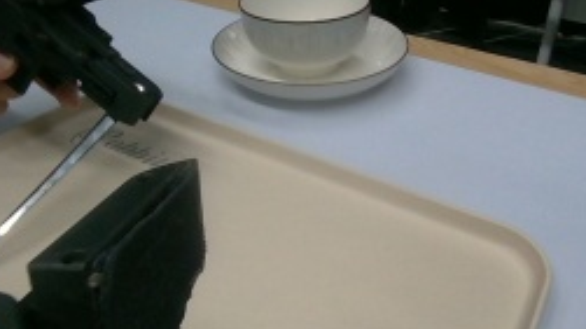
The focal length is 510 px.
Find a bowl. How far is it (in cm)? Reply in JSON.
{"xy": [314, 29], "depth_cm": 40.3}
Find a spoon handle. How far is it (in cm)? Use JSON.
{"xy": [106, 122], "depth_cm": 32.4}
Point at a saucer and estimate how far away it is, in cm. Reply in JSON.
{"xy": [372, 66], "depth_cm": 46.0}
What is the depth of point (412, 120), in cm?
42.1
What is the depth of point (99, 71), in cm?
31.2
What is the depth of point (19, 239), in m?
0.30
